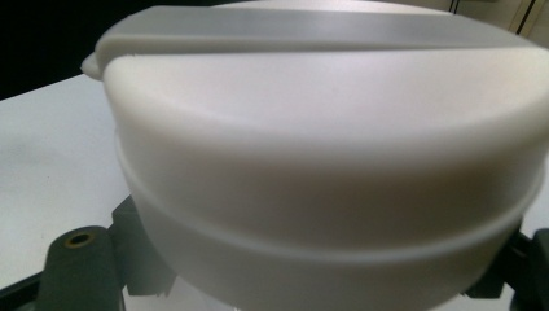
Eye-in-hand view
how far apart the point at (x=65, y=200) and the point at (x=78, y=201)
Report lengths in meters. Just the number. 0.011
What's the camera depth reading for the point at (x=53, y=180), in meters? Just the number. 0.229
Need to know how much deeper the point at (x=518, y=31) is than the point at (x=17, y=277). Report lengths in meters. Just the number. 0.867
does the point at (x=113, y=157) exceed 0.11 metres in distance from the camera yes
